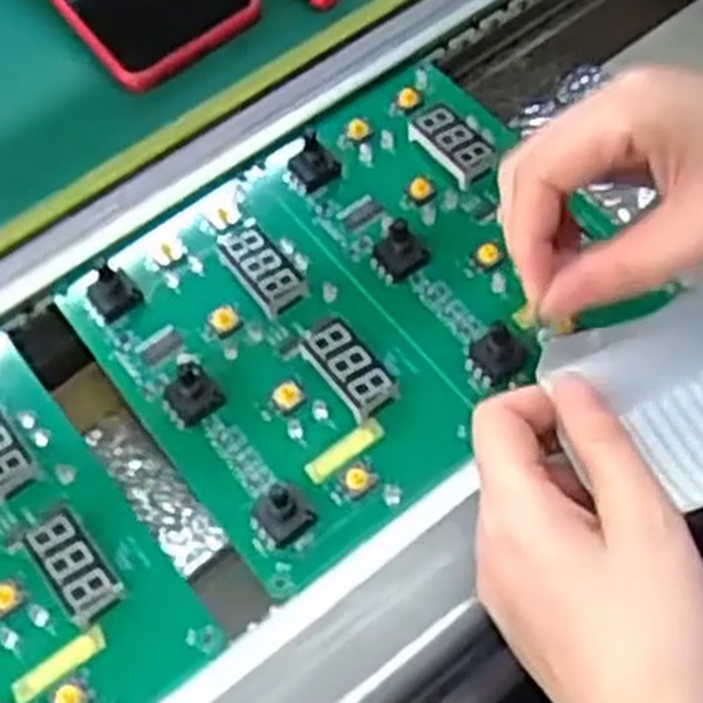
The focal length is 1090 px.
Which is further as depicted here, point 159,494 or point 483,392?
point 159,494

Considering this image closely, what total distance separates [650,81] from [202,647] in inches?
9.31

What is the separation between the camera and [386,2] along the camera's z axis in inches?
19.77

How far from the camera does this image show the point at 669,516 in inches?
12.18

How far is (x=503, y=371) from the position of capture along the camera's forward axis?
1.370ft

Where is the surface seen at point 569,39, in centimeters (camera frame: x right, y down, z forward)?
(12.0, -17.3, 59.5)

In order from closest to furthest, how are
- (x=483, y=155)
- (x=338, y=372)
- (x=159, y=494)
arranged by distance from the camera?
(x=338, y=372)
(x=483, y=155)
(x=159, y=494)

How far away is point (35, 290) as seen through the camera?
45.0 centimetres

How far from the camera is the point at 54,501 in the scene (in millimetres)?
405

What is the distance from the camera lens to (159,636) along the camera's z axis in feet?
1.259

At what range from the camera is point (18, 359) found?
1.434ft

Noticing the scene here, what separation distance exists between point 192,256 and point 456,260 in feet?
0.361

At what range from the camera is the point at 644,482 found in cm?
31.5

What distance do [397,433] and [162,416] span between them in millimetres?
90

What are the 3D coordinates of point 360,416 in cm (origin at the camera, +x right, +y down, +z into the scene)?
(0.3, 2.4, 41.2)

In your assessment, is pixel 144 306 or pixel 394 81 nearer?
pixel 144 306

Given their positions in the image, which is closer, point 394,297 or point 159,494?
point 394,297

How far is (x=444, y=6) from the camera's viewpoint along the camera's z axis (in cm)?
50.5

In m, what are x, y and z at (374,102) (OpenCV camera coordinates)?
(0.010, -0.114, 0.494)

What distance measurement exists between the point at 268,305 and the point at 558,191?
14.9cm

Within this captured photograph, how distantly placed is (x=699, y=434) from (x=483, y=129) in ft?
0.575

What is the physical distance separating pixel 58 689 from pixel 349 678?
9.8 centimetres

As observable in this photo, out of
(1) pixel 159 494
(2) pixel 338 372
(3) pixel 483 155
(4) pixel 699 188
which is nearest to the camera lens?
(4) pixel 699 188
